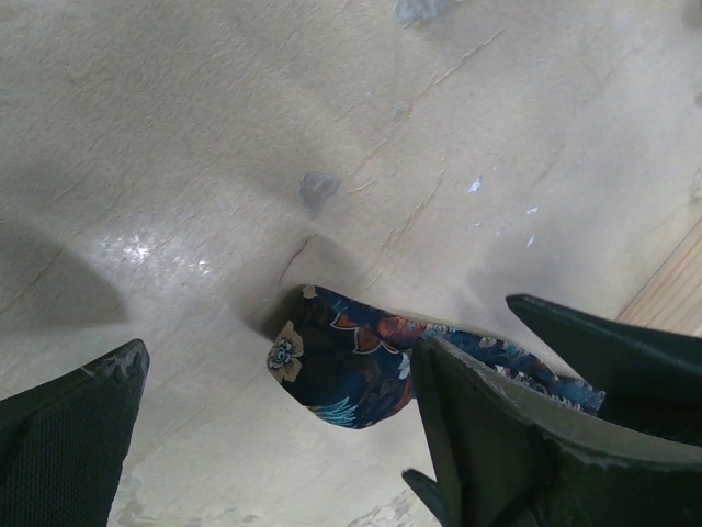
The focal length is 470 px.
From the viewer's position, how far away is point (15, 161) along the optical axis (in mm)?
112

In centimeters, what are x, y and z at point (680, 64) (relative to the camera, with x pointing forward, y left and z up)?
(26.9, -17.7, 10.8)

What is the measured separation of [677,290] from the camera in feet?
1.30

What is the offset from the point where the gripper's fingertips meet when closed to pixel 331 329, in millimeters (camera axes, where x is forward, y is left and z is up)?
(19, -13, 3)

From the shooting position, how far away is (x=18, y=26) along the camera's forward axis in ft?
0.33

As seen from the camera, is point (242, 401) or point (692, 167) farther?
point (692, 167)

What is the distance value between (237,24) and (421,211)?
11.0 centimetres

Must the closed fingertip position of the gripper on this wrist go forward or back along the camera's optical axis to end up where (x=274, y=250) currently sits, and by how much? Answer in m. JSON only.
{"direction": "forward", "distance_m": 0.025}

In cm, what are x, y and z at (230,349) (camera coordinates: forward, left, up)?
(18.3, 4.8, -3.4)

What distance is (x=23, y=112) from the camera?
10.8 centimetres

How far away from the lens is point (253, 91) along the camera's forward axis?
0.458 ft

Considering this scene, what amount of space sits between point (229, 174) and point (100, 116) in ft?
0.14

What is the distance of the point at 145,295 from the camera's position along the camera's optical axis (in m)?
0.15

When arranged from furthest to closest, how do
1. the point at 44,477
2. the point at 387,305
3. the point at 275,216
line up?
1. the point at 387,305
2. the point at 275,216
3. the point at 44,477

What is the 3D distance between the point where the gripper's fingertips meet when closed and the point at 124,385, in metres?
0.05

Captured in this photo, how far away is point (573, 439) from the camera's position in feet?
0.25

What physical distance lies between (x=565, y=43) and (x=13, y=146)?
8.27 inches

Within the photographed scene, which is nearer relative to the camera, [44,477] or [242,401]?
[44,477]

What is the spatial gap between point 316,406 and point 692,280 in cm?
36.9

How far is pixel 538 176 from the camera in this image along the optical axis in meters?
0.24

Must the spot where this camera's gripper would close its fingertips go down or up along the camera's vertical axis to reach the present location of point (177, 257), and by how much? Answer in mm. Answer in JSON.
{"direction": "up", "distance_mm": 28}

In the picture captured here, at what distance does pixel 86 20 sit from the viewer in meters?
0.11

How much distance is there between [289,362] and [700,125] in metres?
0.32

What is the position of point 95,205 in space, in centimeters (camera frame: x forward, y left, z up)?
(12.8, 7.3, 1.6)

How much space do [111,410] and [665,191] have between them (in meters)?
0.37

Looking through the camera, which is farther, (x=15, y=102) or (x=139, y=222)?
(x=139, y=222)

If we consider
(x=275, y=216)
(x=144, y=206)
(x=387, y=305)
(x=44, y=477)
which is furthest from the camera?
(x=387, y=305)
